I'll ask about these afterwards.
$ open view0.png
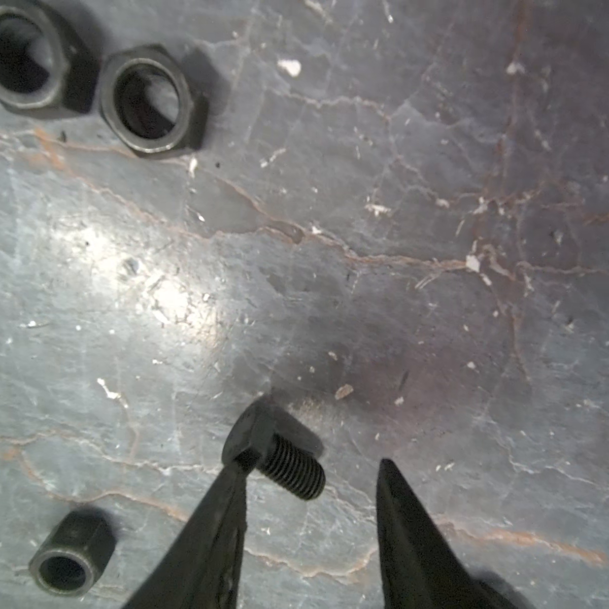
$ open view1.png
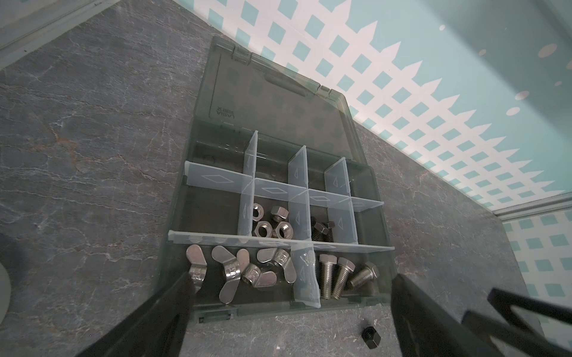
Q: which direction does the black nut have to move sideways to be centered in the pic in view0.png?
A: right
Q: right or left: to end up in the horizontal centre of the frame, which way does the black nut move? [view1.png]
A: left
